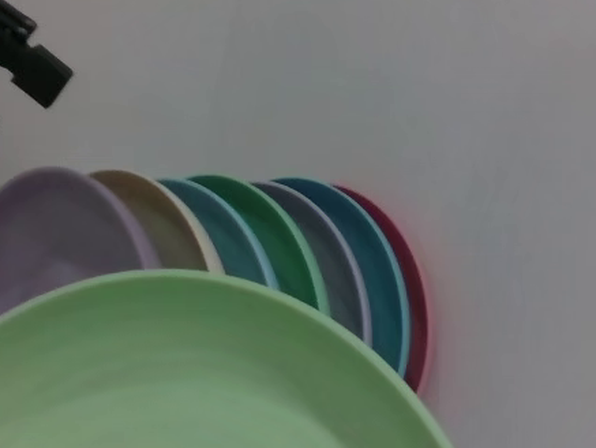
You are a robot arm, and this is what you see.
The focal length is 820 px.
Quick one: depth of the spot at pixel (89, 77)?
around 0.783 m
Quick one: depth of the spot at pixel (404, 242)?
around 0.529 m
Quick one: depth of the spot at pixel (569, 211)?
around 0.464 m
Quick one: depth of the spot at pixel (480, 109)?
around 0.502 m
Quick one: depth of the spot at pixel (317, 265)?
around 0.442 m
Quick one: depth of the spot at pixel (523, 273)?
around 0.485 m
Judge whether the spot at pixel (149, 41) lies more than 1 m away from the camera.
no
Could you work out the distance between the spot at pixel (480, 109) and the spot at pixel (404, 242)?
around 0.096 m
